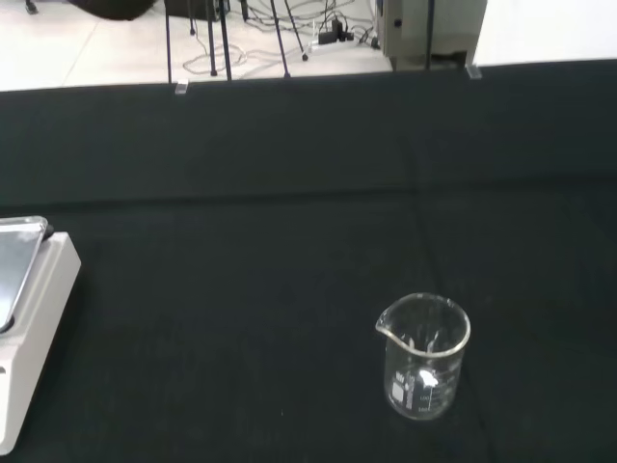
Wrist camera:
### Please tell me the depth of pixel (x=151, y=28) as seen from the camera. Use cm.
298.5 cm.

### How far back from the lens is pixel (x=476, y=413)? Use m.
0.525 m.

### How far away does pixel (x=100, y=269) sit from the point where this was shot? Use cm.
67.2 cm.

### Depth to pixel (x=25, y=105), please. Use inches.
37.5 in.

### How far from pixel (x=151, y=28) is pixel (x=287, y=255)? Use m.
2.649 m.

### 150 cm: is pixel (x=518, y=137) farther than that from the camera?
No.

